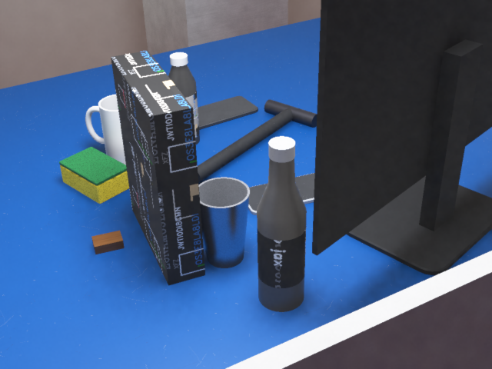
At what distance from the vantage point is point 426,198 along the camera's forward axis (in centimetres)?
97.3

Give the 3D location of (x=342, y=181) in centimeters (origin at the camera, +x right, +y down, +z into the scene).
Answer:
(11.3, -0.3, 79.5)

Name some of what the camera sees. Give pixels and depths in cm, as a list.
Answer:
- block (108,242): 97.8 cm
- box (161,164): 81.6 cm

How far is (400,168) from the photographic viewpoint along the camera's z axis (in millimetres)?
894

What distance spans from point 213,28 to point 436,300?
1.865 metres

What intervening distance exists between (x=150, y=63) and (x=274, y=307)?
1.180ft

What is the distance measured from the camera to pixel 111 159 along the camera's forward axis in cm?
112.2

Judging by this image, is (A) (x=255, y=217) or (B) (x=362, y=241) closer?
(B) (x=362, y=241)

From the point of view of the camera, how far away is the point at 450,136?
90.5 centimetres

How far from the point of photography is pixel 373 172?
843 mm

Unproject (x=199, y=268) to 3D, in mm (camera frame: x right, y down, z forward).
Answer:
(-63, 114, 923)

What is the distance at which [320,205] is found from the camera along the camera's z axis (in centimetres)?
77.8

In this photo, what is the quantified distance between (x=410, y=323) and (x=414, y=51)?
1.267 feet

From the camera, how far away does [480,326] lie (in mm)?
596

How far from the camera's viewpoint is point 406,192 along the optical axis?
107.5cm

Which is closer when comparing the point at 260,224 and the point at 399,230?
the point at 260,224

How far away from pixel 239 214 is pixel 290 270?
109 millimetres

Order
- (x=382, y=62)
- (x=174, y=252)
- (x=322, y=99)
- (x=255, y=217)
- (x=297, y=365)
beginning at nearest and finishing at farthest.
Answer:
(x=297, y=365), (x=322, y=99), (x=382, y=62), (x=174, y=252), (x=255, y=217)
